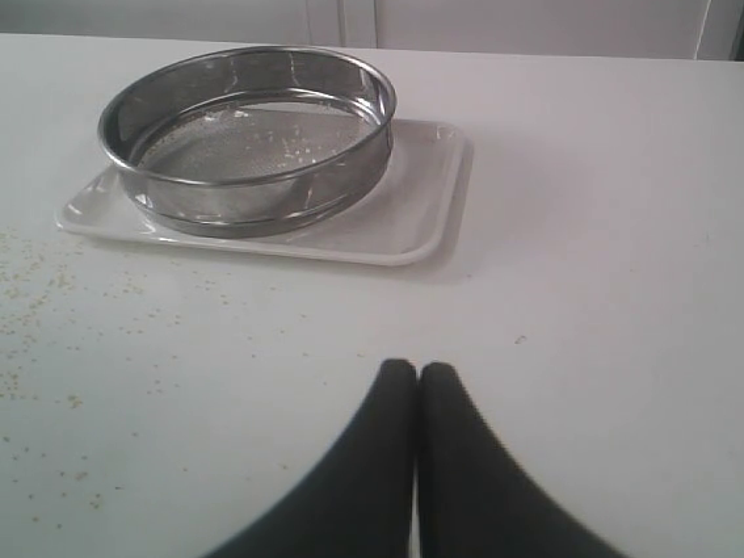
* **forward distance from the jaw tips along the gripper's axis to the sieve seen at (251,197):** 29.8 cm
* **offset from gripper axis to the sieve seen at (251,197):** left by 10.4 cm, down by 5.2 cm
